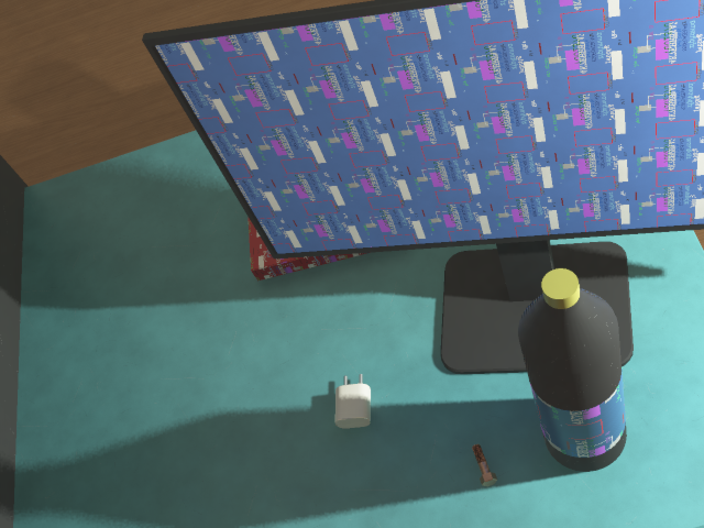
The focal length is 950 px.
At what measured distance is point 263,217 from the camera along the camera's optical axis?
1020mm

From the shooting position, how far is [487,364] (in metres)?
1.099

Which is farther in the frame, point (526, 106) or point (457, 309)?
point (457, 309)

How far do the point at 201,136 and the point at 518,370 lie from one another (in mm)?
449

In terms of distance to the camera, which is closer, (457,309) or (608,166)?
(608,166)

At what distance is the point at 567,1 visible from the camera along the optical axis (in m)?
0.734

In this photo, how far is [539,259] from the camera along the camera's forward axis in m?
1.054

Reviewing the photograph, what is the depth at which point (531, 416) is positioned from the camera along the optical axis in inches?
41.79

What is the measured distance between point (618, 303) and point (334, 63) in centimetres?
48.2

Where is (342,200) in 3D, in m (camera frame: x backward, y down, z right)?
(-0.981, -0.065, -0.010)

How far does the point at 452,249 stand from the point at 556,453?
0.314 m

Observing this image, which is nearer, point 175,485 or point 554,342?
point 554,342

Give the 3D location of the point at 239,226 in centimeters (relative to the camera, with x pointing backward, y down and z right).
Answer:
(-133.0, -5.3, -15.8)

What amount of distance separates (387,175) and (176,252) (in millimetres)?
491

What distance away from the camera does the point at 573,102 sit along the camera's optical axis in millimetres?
827

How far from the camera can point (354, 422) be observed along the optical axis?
1.100m

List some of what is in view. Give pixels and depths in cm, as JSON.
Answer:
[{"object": "bottle", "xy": [575, 372], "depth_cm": 82.3}, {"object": "plug", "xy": [353, 404], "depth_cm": 109.9}, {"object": "bolt", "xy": [484, 468], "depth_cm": 103.0}, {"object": "monitor", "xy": [458, 141], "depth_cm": 88.4}]

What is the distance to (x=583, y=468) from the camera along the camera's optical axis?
1.003 meters
